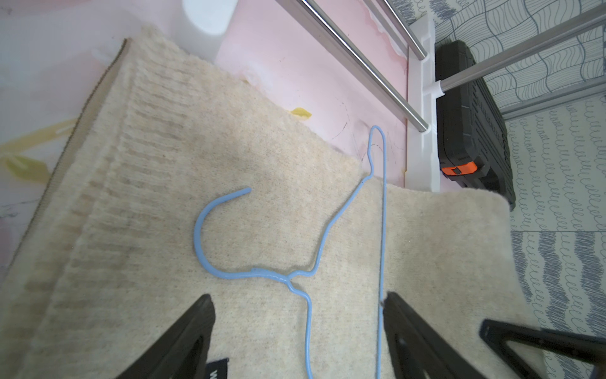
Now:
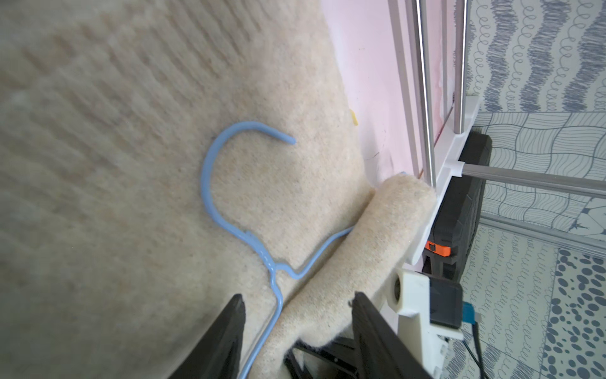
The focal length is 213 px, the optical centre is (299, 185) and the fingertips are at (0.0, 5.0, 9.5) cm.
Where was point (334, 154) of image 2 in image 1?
[291, 156]
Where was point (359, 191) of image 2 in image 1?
[335, 168]
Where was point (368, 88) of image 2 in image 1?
[305, 83]
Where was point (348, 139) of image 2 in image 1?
[299, 137]
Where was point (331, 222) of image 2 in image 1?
[319, 206]
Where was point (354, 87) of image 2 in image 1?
[292, 92]
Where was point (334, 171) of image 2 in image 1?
[298, 167]
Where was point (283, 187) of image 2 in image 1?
[258, 201]
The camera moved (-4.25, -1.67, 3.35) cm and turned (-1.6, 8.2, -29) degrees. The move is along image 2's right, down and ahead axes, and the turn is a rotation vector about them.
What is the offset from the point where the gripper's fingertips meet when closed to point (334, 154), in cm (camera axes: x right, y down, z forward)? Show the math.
Same point in image 1: (291, 156)
Lens distortion: small
Corrected for the turn = (291, 156) rotated by (1.6, -8.2, 29) degrees = (278, 142)
Parallax in x = 278 - 334 = -56 px
Pixels from centre = 278 - 299 = -21 px
Depth = (focal length × move right - pixels from centre × move ahead) / parallax = (213 × (-4.25) - (-21) × 3.35) / (-56) = (-905.25 - (-70.35)) / (-56) = -834.9 / (-56) = 14.9 cm
Right of the camera ≈ 2.4 cm
Down from the camera ≈ -2.0 cm
Offset = (right, down, depth) - fingertips = (2.4, -2.0, 14.9) - (0.0, 5.0, 9.5) = (2.4, -7.0, 5.4) cm
If I closed now, would that point be between the fingertips? no
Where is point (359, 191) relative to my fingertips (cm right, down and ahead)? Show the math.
Same point in image 1: (335, 168)
Lens distortion: small
Corrected for the turn = (335, 168) rotated by (1.6, -8.2, 29) degrees = (311, 174)
Parallax in x = 311 - 359 = -48 px
Pixels from centre = 311 - 299 = 12 px
Depth = (focal length × move right - pixels from centre × move ahead) / parallax = (213 × (-4.25) - 12 × 3.35) / (-48) = (-905.25 - 40.2) / (-48) = -945.45 / (-48) = 19.7 cm
Right of the camera = (x - centre x) × depth / focal length = (359 - 299) × 19.7 / 213 = 5.5 cm
Down from the camera = (y - centre y) × depth / focal length = (191 - 185) × 19.7 / 213 = 0.6 cm
Offset = (right, down, depth) - fingertips = (5.5, 0.6, 19.7) - (0.0, 5.0, 9.5) = (5.5, -4.4, 10.2) cm
If I closed now, would that point be between the fingertips? no
